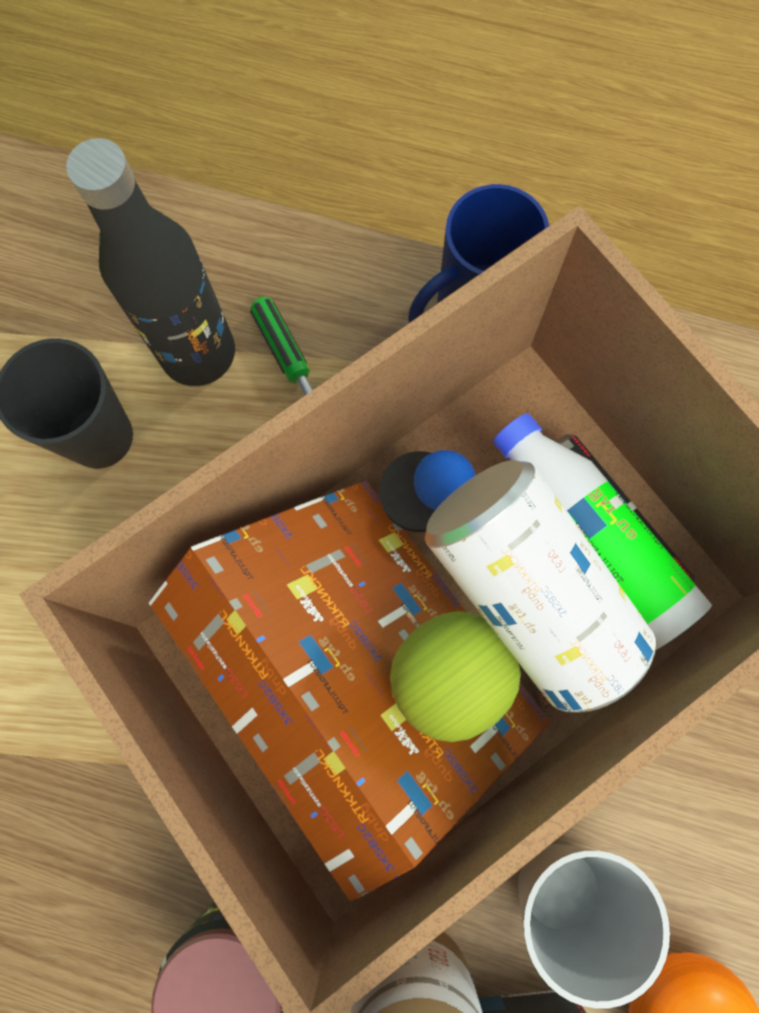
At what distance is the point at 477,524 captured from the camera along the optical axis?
393 millimetres

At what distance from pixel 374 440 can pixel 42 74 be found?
1687mm

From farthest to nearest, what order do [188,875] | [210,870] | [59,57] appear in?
[59,57] → [188,875] → [210,870]

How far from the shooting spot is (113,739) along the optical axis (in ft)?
1.388

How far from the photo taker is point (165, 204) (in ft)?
2.251

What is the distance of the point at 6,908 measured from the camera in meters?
0.564

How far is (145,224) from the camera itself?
470mm

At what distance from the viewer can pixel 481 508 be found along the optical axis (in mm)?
399

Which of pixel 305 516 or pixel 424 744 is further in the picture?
pixel 305 516

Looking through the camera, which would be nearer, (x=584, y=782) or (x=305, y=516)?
(x=584, y=782)

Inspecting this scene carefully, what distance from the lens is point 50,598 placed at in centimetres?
44.7

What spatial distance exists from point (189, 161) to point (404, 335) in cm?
150.2

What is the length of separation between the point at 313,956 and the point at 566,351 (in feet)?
1.374

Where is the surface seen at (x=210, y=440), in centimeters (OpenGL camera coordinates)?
(-12.8, 5.0, -63.7)

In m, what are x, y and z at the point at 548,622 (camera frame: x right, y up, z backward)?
(0.082, -0.056, -0.406)

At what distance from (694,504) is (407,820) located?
11.68 inches

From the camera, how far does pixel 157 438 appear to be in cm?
63.8

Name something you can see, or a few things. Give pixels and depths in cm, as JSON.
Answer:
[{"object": "cup", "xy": [62, 402], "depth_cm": 61.5}, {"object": "screwdriver", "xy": [281, 342], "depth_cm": 63.5}]
